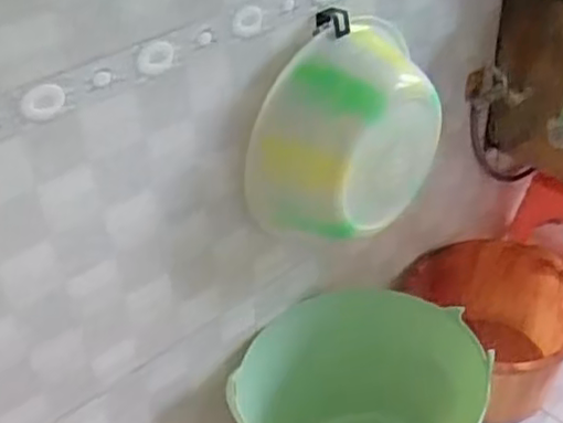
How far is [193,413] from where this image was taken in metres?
1.314

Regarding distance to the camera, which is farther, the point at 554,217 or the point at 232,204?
the point at 554,217

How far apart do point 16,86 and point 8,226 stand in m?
0.179

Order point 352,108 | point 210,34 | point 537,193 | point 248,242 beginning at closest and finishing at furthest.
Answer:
point 210,34 → point 352,108 → point 248,242 → point 537,193

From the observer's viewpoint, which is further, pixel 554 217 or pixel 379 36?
pixel 554 217

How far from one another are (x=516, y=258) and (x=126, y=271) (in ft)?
2.629

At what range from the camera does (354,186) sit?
1.046 m

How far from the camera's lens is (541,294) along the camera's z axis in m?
1.455

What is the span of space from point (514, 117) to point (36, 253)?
2.784 ft

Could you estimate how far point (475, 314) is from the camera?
1.582m

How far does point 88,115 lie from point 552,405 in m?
1.071

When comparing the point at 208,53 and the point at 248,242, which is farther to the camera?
the point at 248,242

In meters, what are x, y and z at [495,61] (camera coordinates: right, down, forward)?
(0.367, -0.258, 1.265)

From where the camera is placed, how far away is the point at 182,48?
2.965 ft

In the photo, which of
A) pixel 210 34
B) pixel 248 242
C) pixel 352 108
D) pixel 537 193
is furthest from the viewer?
pixel 537 193

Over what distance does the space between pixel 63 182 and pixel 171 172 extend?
14.4 cm

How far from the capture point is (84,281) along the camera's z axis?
1.016 meters

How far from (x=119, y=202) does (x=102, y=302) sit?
15.3cm

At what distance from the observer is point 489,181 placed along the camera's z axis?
1.484 meters

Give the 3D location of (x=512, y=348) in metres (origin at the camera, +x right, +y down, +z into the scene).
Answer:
(0.502, 0.298, 1.608)

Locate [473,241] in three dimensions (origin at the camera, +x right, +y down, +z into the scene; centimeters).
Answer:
(39.6, 6.2, 153.5)

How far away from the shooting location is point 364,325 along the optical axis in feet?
4.947

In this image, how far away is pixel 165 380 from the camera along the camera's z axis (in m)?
1.205
